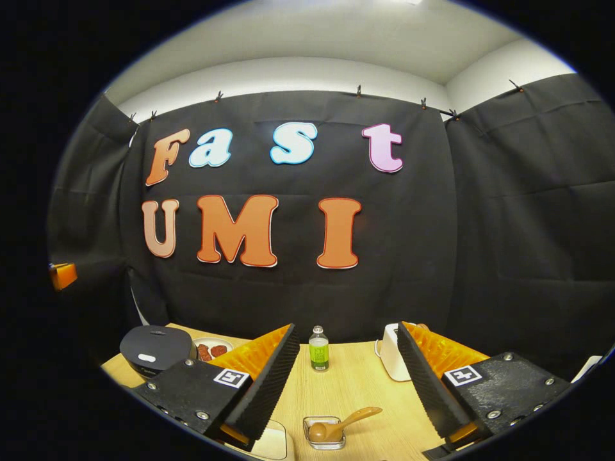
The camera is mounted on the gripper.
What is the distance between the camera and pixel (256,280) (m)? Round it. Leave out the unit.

0.82

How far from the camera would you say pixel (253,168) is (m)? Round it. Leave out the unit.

0.82

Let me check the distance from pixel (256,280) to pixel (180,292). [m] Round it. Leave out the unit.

0.46

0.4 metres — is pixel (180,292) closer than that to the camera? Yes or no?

no

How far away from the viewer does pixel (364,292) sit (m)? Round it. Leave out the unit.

0.80

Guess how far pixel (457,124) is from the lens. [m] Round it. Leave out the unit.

0.75

